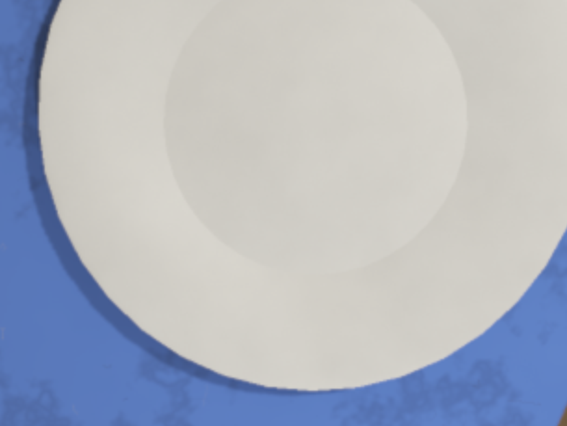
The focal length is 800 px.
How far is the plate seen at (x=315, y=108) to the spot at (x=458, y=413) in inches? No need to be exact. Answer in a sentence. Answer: The plate seen at (x=315, y=108) and the spot at (x=458, y=413) sit about 6 in from each other.
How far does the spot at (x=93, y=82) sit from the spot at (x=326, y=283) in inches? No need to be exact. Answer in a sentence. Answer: The distance separating the spot at (x=326, y=283) and the spot at (x=93, y=82) is roughly 5 in.
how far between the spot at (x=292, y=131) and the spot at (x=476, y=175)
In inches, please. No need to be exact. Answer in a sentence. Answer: Measured in 3D, the distance from the spot at (x=292, y=131) to the spot at (x=476, y=175) is 3 in.
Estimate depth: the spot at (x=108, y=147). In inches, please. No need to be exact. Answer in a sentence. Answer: From where the picture was taken, the spot at (x=108, y=147) is about 13 in away.
